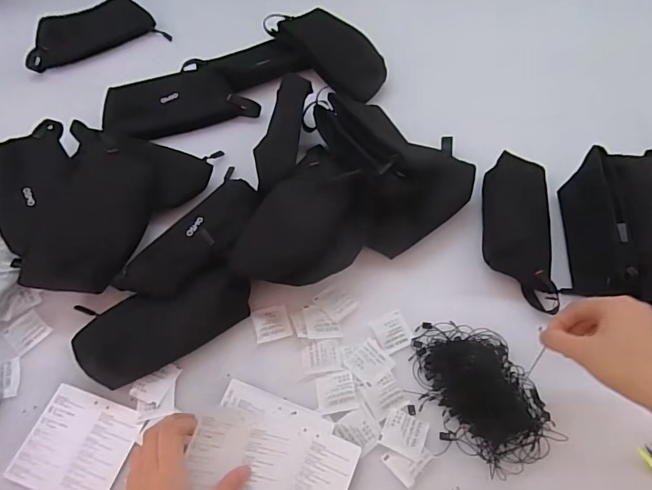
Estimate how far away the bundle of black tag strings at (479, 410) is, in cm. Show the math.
Edge pixels: (422, 322), (522, 470)
Actual span ≈ 18.1 cm
Span in the image = √((522 - 422)² + (470 - 322)²) = 179 px
Focal length ≈ 430 px
Distance from the camera = focal length × actual span / span in the image = 430 × 18.1 / 179 = 43.5 cm
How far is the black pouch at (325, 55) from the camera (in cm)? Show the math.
Edge pixels: (273, 14), (370, 100)
Actual span ≈ 20.7 cm
Span in the image = √((370 - 273)² + (100 - 14)²) = 130 px
Distance from the camera = focal length × actual span / span in the image = 430 × 20.7 / 130 = 68.5 cm
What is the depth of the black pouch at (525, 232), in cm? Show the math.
Edge pixels: (513, 154), (530, 305)
Actual span ≈ 18.9 cm
Span in the image = √((530 - 513)² + (305 - 154)²) = 152 px
Distance from the camera = focal length × actual span / span in the image = 430 × 18.9 / 152 = 53.5 cm
